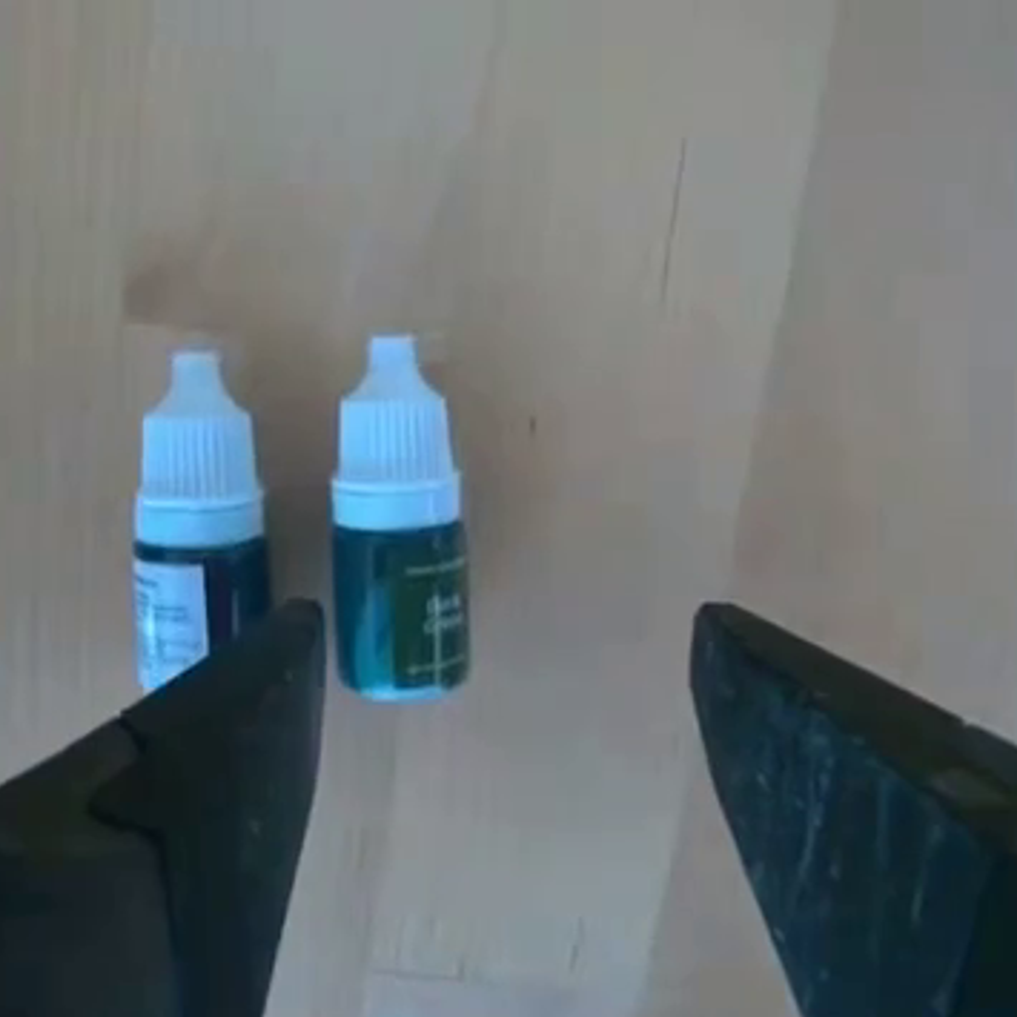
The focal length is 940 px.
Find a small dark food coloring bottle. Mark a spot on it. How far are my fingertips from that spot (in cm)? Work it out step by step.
Where the fingertips would meet: at (504, 676), depth ≈ 10.9 cm
Small dark food coloring bottle: at (396, 491), depth ≈ 12.4 cm
Ahead = object depth - fingertip depth = 12.4 - 10.9 = 1.5 cm
Right of the fingertips ≈ -1.3 cm
Down from the fingertips ≈ -2.2 cm
Distance = √(ahead² + right² + down²) = √(1.5² + (-1.3)² + (-2.2)²) = 3.0 cm
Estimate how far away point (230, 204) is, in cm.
13.2
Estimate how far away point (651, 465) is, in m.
0.140
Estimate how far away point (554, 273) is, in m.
0.135
